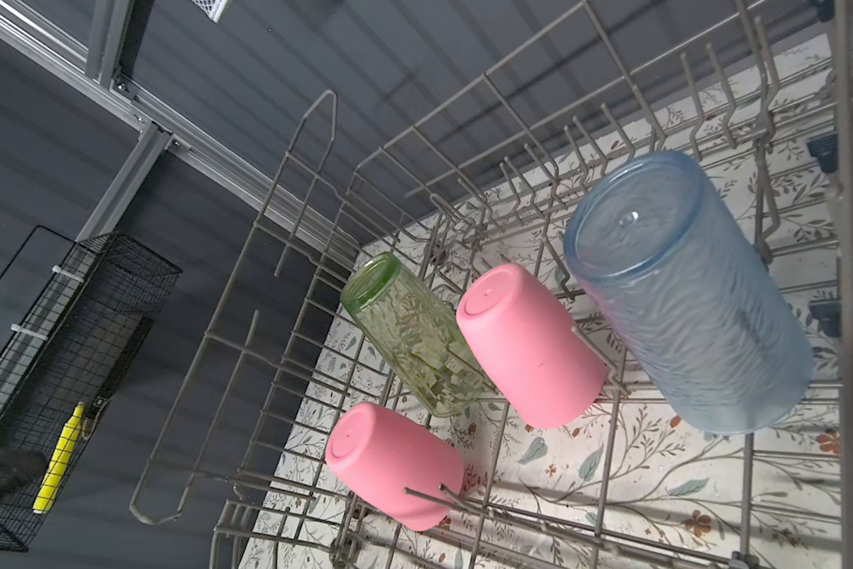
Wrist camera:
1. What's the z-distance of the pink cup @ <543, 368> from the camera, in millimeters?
309
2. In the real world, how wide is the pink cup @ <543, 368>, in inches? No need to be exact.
3
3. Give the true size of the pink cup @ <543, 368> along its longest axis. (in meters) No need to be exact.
0.12
